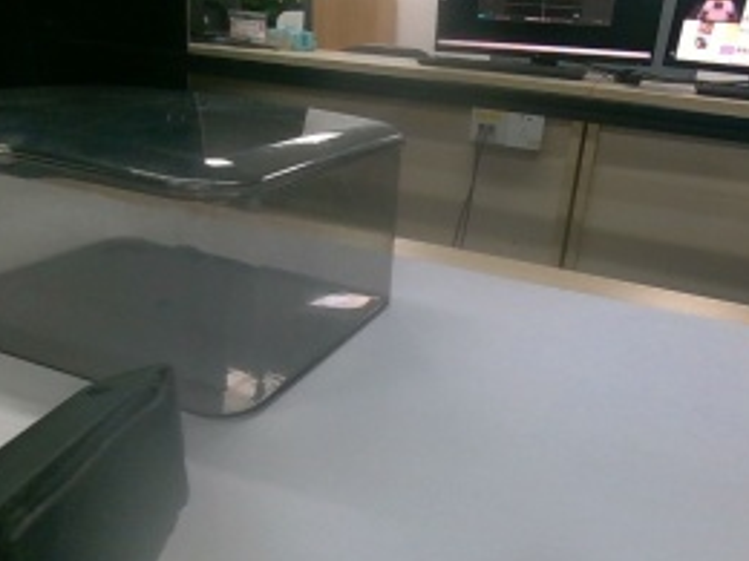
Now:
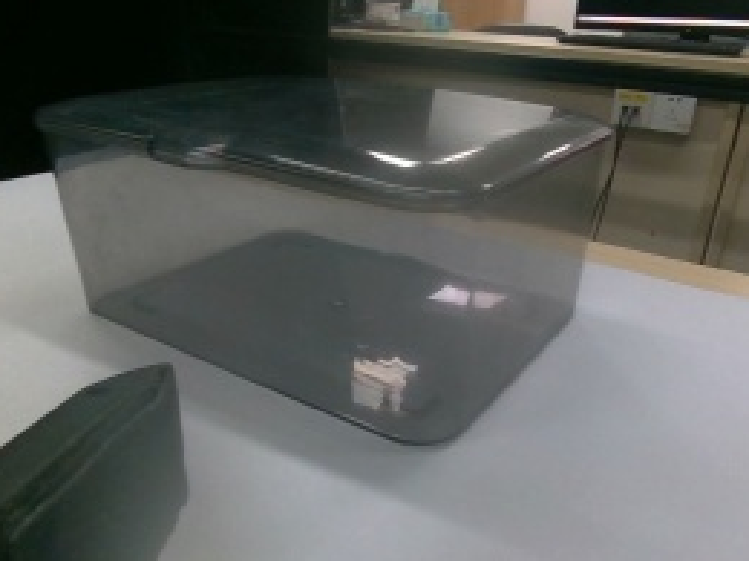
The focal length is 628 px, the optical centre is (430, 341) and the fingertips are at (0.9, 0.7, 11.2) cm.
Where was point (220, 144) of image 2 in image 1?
[10, 143]
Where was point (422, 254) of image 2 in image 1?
[205, 243]
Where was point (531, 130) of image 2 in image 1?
[323, 133]
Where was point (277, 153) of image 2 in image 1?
[67, 151]
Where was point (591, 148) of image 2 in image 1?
[384, 150]
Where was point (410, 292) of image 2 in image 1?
[208, 282]
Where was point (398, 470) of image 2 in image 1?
[204, 440]
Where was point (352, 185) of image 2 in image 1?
[135, 178]
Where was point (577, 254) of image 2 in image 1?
[386, 249]
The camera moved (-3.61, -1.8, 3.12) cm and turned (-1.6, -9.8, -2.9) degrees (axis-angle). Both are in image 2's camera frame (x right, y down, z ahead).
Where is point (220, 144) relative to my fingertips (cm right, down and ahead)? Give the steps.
Match in image 1: (10, 143)
Lens distortion: small
Without the rotation = (10, 143) rotated by (1.6, 9.8, 2.9) degrees = (157, 125)
Shift in x = 157 - 220 = -63 px
Pixels from centre = 157 - 430 = -273 px
Depth = (focal length * move right - pixels from centre * move ahead) / shift = (628 * (-3.61) - (-273) * 3.12) / (-63) = (-2267.08 - (-851.76)) / (-63) = -1415.32 / (-63) = 22.5 cm
Right of the camera = (x - centre x) * depth / focal length = (220 - 430) * 22.5 / 628 = -7.5 cm
Down from the camera = (y - centre y) * depth / focal length = (144 - 341) * 22.5 / 628 = -7.1 cm
Offset = (right, down, depth) - fingertips = (-7.5, -7.1, 22.5) - (0.9, 0.7, 11.2) = (-8.4, -7.8, 11.3) cm
Would closing now pinch that exact spot? no
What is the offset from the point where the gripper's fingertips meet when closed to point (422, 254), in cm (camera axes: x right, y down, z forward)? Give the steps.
Match in image 1: (205, 243)
Lens distortion: small
Without the rotation = (205, 243) rotated by (1.6, 9.8, 2.9) degrees = (325, 221)
Shift in x = 325 - 422 = -97 px
Pixels from centre = 325 - 430 = -105 px
Depth = (focal length * move right - pixels from centre * move ahead) / shift = (628 * (-3.61) - (-105) * 3.12) / (-97) = (-2267.08 - (-327.6)) / (-97) = -1939.48 / (-97) = 20.0 cm
Right of the camera = (x - centre x) * depth / focal length = (422 - 430) * 20.0 / 628 = -0.3 cm
Down from the camera = (y - centre y) * depth / focal length = (254 - 341) * 20.0 / 628 = -2.8 cm
Offset = (right, down, depth) - fingertips = (-0.3, -2.8, 20.0) - (0.9, 0.7, 11.2) = (-1.2, -3.5, 8.8) cm
Would closing now pinch that exact spot? no
